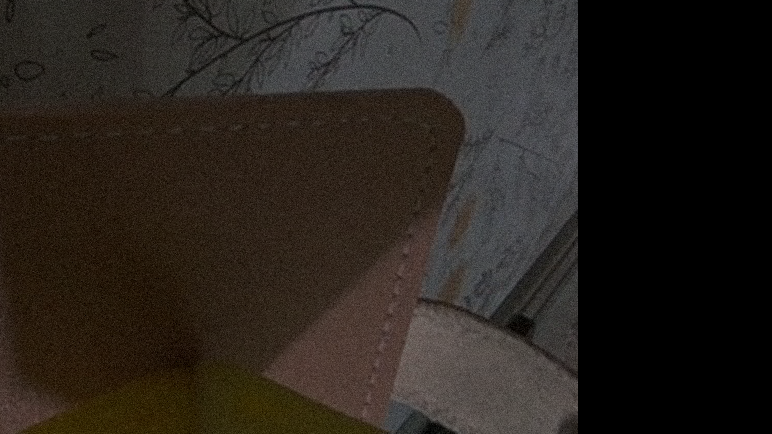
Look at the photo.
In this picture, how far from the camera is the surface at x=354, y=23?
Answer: 17.9 cm, roughly.
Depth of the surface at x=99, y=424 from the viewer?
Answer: 7.8 cm from the camera.
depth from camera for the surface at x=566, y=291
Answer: About 63.0 cm.
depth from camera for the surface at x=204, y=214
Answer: The camera is 8.3 cm from the surface at x=204, y=214.
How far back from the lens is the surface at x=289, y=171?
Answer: Around 8.5 cm.
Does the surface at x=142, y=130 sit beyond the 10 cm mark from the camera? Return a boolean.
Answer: False
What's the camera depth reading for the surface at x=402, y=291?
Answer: Roughly 10.0 cm from the viewpoint.
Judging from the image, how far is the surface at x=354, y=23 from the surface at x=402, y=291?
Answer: Close to 9.4 cm.
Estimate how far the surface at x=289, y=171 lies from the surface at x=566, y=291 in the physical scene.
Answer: The distance is about 58.4 cm.
